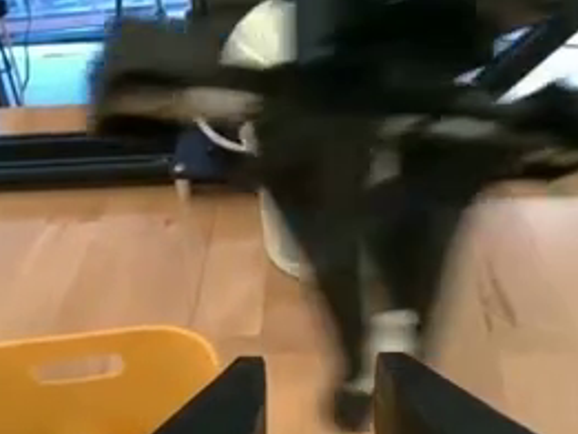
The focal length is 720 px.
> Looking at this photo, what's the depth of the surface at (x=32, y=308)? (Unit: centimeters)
50.1 centimeters
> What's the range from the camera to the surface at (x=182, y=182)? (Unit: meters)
0.615 meters
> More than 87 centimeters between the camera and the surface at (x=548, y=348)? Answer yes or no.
no
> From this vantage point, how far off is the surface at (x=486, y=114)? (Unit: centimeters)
23.3 centimeters
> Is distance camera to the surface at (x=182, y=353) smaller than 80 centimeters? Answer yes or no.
yes
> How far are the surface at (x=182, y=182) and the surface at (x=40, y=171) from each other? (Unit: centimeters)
13.8 centimeters
